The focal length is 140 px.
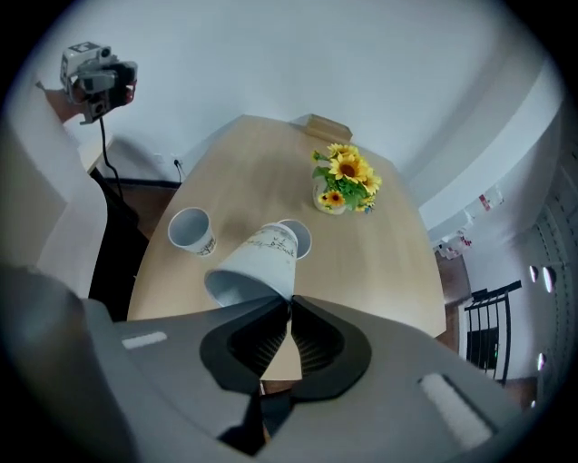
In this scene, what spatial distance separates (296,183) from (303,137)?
349 millimetres

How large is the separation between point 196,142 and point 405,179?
1.57 meters

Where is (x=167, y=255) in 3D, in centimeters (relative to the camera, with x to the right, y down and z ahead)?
(-26.8, 5.4, 24.3)

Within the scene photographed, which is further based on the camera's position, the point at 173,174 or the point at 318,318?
the point at 173,174

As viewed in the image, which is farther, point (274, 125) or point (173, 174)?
point (173, 174)

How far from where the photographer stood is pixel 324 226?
364 mm

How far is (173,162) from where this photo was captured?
0.88 meters

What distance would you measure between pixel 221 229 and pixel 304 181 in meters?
0.29

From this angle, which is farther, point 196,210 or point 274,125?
point 274,125

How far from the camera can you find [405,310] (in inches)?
11.74

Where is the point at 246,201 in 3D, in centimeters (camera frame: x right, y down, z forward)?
(-11.2, -8.0, 34.8)

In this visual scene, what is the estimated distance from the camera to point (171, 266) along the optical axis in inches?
9.33

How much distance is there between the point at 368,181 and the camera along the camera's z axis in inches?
11.38

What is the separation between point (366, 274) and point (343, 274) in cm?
7.2

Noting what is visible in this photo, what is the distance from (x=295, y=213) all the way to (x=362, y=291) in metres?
0.27

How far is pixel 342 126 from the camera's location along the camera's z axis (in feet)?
1.96

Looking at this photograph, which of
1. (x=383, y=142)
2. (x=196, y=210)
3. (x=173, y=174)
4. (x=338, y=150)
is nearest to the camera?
(x=196, y=210)

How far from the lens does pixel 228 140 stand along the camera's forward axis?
461mm

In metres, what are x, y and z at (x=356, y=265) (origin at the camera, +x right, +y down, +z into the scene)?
(0.174, 0.089, 0.331)

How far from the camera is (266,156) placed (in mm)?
452

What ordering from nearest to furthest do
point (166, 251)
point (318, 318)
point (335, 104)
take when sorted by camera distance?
1. point (318, 318)
2. point (166, 251)
3. point (335, 104)

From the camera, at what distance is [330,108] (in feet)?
1.82

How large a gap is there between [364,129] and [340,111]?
177 millimetres
